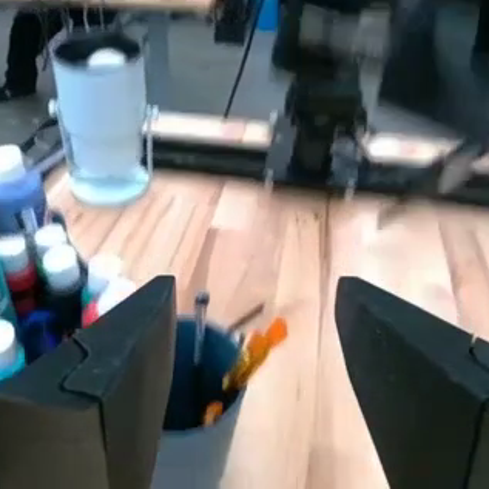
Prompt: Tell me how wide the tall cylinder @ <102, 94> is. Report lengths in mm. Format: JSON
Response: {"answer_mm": 105}

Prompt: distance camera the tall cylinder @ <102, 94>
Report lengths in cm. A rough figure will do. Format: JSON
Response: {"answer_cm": 56}

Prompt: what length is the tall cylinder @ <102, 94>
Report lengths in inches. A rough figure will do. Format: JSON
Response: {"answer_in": 8}

